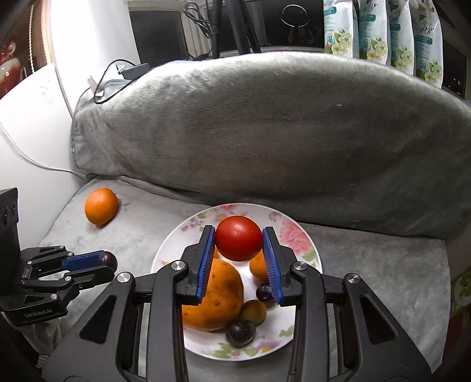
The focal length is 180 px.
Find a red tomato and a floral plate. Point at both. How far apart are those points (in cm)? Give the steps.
Red tomato: at (239, 240), depth ≈ 10.9 cm
Floral plate: at (273, 334), depth ≈ 11.4 cm
Difference across the image ≈ 10.0 cm
Depth difference = 11.4 - 10.9 = 0.5 cm
Distance = sqrt(difference across the image^2 + depth difference^2) = sqrt(10.0^2 + 0.5^2) = 10.0 cm
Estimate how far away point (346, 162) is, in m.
0.148
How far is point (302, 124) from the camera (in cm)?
14.2
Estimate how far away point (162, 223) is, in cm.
25.9
